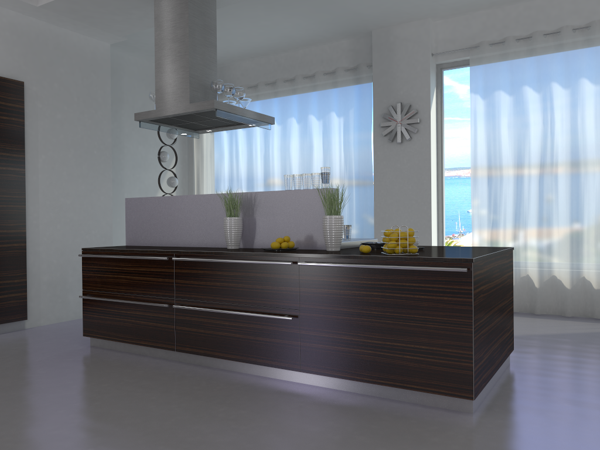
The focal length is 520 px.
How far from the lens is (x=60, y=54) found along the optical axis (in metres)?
5.64

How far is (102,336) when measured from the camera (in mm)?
4350

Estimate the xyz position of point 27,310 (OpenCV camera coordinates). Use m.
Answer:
(-2.78, 0.88, 5.31)

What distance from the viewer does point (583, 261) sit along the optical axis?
5.54m

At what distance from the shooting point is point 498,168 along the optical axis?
596 centimetres

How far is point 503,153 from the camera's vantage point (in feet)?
19.5

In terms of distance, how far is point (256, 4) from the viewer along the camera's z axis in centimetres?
584

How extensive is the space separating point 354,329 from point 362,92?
14.3 ft

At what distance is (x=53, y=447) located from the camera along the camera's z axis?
8.10 ft

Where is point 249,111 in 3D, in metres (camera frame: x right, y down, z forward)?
(-0.47, -1.05, 4.81)

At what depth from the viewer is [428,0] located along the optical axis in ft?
18.9

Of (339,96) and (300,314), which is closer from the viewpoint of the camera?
(300,314)

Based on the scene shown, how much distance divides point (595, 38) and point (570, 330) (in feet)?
9.92

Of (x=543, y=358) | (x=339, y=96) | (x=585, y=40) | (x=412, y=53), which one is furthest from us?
(x=339, y=96)

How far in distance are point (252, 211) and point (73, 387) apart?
1.76m

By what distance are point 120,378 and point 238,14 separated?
437 centimetres

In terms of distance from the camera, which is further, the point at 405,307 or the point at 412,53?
the point at 412,53

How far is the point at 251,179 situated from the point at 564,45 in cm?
437

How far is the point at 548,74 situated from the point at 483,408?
420cm

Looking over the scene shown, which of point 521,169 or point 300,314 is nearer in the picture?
point 300,314

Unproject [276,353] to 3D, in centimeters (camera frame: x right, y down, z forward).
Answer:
(-15, 85, 344)

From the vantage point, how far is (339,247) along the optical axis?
3.60m

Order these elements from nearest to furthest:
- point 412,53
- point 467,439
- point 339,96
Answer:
point 467,439 < point 412,53 < point 339,96
